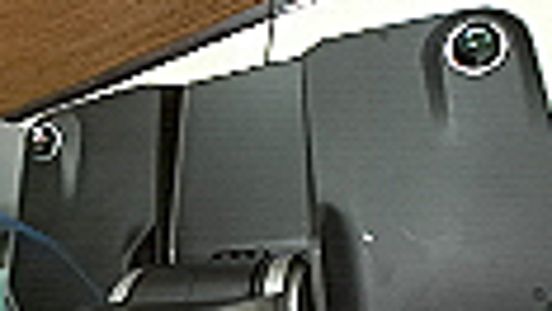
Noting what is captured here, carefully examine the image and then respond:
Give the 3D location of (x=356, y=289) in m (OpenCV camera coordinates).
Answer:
(0.077, 0.129, 0.400)

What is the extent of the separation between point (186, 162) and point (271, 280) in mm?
250

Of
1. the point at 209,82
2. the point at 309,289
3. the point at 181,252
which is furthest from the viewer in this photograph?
the point at 209,82

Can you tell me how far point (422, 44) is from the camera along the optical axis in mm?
447

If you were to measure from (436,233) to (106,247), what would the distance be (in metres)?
0.379

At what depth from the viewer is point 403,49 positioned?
0.454 m

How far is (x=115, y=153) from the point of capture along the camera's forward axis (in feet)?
1.803

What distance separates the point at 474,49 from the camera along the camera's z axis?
1.361ft

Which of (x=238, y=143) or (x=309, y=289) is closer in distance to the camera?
(x=309, y=289)

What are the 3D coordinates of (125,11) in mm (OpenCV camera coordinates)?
(-318, -303, 921)

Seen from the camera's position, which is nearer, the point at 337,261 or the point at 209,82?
the point at 337,261

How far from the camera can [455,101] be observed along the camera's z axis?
42.2 cm

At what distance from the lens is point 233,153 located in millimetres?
525

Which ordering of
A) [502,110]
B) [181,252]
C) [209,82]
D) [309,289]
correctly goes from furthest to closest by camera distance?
[209,82], [181,252], [502,110], [309,289]

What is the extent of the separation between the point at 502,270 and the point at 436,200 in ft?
0.278

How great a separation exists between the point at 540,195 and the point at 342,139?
0.192m

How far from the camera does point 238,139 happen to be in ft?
1.740

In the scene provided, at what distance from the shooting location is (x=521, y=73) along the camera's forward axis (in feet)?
1.336

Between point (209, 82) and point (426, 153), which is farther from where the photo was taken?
point (209, 82)

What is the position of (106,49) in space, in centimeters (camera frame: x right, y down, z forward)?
(-38.1, -23.9, 98.0)

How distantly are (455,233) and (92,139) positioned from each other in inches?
17.94

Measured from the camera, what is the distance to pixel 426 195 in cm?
40.9

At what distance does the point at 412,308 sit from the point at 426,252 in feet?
0.178
